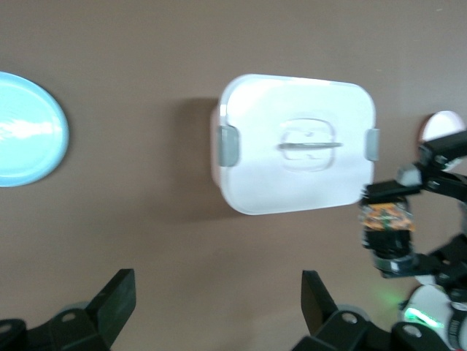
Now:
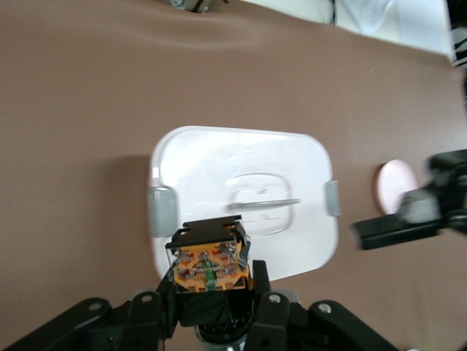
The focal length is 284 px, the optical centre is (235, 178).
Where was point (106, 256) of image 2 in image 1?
[177, 179]
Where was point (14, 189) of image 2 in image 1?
[110, 122]
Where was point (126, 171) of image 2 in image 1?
[193, 111]
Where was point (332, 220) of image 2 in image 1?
[369, 164]
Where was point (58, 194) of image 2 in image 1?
[141, 128]
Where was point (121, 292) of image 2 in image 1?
[188, 208]
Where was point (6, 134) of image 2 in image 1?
[103, 76]
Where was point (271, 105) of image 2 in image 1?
[324, 51]
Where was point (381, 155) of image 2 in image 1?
[433, 105]
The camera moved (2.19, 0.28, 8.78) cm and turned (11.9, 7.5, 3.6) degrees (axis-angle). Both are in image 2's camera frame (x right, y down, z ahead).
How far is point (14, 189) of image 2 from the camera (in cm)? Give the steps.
Same point in image 1: (110, 122)
Lens distortion: small
With the camera's turn undone = (110, 122) rotated by (-11.9, -7.5, -3.6) degrees = (64, 189)
Shift in x = 64 − 14 = 50 px
Pixels from centre = 64 − 235 = -171 px
Depth = (focal length × move right − pixels from centre × move ahead) / shift = (284 × 2.19 − (-171) × 8.78) / 50 = (621.96 − (-1501.38)) / 50 = 2123.34 / 50 = 42.5 cm
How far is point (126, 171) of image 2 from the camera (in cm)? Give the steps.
Same point in image 1: (193, 111)
Lens distortion: small
With the camera's turn undone = (193, 111) rotated by (-11.9, -7.5, -3.6) degrees = (153, 174)
Shift in x = 153 − 126 = 27 px
Pixels from centre = 153 − 235 = -82 px
Depth = (focal length × move right − pixels from centre × move ahead) / shift = (284 × 2.19 − (-82) × 8.78) / 27 = (621.96 − (-719.96)) / 27 = 1341.92 / 27 = 49.7 cm
